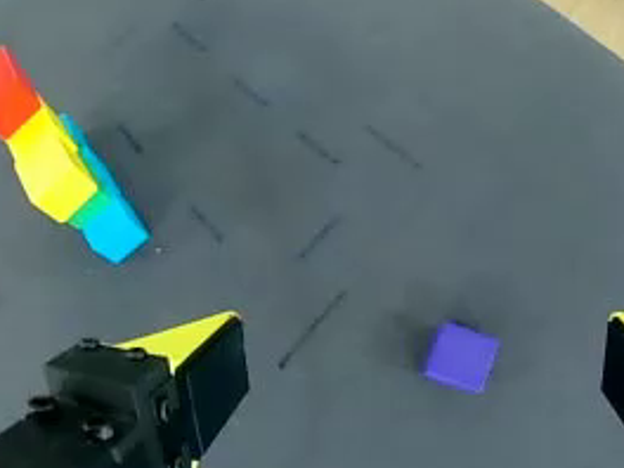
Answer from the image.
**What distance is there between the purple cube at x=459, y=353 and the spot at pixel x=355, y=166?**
Somewhere around 5.2 inches.

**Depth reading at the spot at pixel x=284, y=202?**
Roughly 12.1 inches from the viewpoint.

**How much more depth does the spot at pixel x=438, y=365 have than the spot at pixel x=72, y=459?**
Close to 6.9 inches.

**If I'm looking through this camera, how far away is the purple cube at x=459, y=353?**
The camera is 9.4 inches from the purple cube at x=459, y=353.

